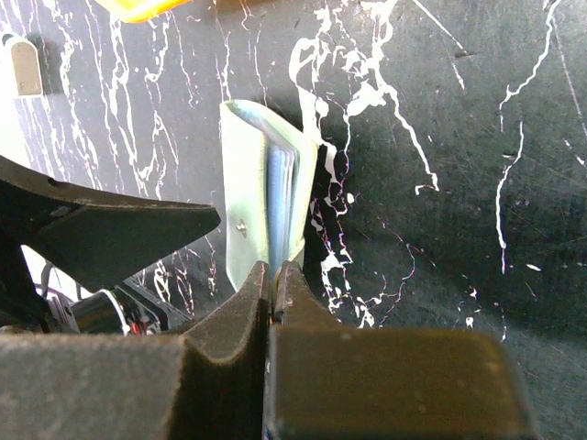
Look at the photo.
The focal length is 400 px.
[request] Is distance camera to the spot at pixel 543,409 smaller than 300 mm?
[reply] yes
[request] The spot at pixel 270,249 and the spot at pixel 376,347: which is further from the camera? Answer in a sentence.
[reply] Of the pair the spot at pixel 270,249 and the spot at pixel 376,347, the one farther out is the spot at pixel 270,249.
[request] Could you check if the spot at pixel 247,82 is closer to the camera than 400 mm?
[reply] yes
